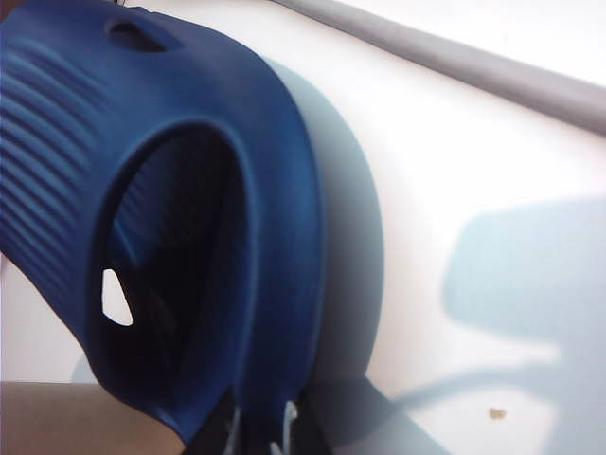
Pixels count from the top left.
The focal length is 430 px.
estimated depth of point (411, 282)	11 cm
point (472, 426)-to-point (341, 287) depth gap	3 cm
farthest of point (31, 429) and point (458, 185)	point (31, 429)
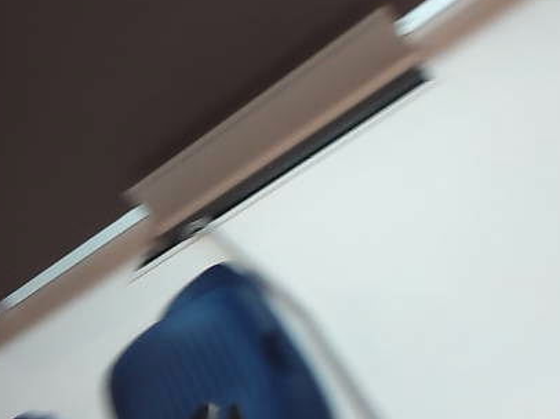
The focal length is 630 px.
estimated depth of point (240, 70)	69 cm
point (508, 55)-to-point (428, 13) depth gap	16 cm
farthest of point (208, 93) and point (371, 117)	point (208, 93)
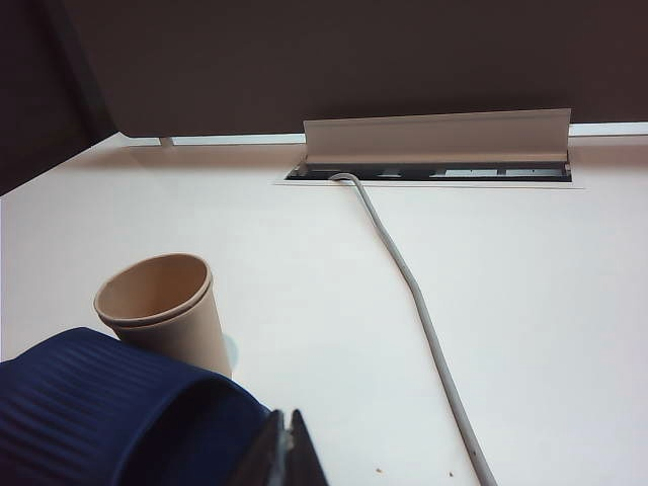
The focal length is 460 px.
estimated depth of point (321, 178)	66 cm
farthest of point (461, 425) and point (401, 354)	point (401, 354)
